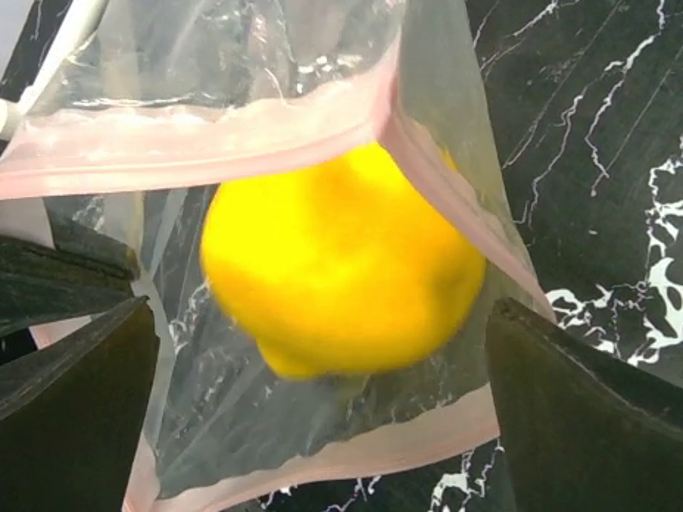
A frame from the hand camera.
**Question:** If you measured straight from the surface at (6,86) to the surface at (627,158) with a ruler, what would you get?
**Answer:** 590 millimetres.

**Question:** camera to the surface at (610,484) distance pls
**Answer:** 86 millimetres.

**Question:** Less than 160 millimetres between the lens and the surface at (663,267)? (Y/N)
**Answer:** N.

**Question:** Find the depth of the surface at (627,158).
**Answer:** 281 millimetres.

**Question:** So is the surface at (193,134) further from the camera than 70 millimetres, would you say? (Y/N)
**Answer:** Y.

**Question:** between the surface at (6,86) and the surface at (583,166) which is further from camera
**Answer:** The surface at (6,86).

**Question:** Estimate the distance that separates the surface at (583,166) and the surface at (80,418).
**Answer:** 252 millimetres.

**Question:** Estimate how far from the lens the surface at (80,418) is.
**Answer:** 103 millimetres.

